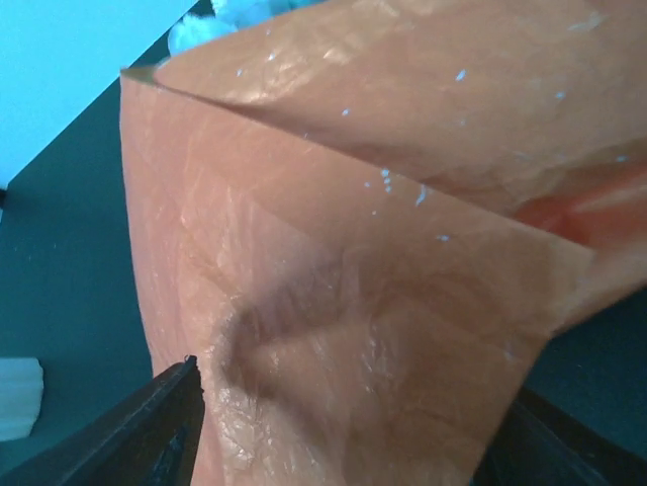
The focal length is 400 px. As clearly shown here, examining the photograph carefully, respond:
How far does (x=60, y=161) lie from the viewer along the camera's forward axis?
53.7 cm

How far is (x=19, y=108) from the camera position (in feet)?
1.699

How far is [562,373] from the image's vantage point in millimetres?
138

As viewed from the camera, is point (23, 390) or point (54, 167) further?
point (54, 167)

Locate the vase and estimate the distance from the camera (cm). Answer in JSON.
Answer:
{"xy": [18, 398], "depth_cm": 39.3}

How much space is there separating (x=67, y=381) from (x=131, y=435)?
0.399 meters

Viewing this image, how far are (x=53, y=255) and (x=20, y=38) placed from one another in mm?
240

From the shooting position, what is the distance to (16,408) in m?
0.390

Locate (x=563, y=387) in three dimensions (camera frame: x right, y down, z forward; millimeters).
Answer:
(85, 50, 137)

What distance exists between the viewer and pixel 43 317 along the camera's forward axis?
0.454 meters

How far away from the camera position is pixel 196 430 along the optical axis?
9.2 cm

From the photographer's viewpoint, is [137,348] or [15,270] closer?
[137,348]

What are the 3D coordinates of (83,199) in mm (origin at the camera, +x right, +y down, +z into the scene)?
(-273, -51, 454)

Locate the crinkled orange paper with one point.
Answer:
[354,253]

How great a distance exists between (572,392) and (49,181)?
64.0 centimetres

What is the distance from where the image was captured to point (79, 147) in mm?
502

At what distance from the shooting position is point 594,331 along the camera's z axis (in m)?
0.134

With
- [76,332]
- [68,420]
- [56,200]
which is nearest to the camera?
[68,420]

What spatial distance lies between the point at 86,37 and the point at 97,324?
304mm
